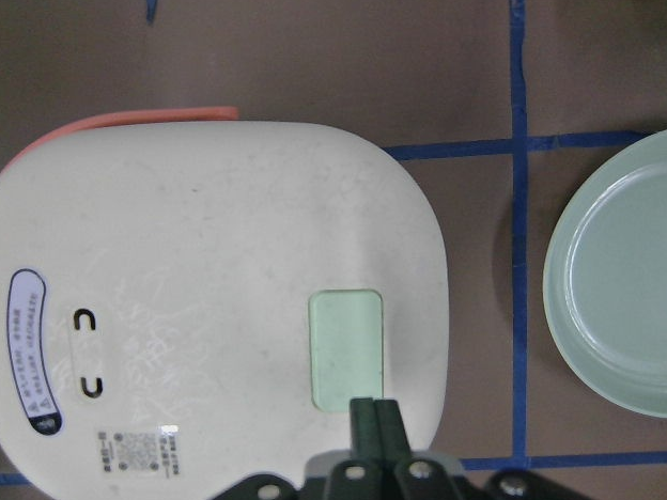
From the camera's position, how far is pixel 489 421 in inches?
14.72

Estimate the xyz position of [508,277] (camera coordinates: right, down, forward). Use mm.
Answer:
(126, 20, 354)

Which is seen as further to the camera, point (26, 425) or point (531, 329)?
point (531, 329)

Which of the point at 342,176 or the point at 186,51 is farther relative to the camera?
the point at 186,51

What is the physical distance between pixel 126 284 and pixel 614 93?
32.5 cm

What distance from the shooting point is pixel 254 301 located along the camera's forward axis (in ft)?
0.575

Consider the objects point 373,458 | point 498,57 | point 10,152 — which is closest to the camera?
point 373,458

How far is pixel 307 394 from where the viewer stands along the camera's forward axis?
18.1 centimetres

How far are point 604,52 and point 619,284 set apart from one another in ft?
0.517

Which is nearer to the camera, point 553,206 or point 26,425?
point 26,425

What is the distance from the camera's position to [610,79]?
326 mm

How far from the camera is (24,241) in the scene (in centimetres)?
17.8

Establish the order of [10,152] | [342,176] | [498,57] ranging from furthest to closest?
[10,152] > [498,57] > [342,176]

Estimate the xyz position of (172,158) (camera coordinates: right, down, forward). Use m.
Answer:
(-0.056, -0.032, 0.173)

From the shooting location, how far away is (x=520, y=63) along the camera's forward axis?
328 millimetres

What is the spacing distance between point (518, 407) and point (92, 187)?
32.9 centimetres

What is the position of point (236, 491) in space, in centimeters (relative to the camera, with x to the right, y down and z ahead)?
(-2.1, 5.2, 10.7)

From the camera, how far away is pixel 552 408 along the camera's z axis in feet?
1.210

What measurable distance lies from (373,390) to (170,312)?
7.8 cm

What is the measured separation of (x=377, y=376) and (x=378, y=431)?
0.044 metres

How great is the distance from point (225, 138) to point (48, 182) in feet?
0.212

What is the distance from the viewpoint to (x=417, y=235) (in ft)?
0.581

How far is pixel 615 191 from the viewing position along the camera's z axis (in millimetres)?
325
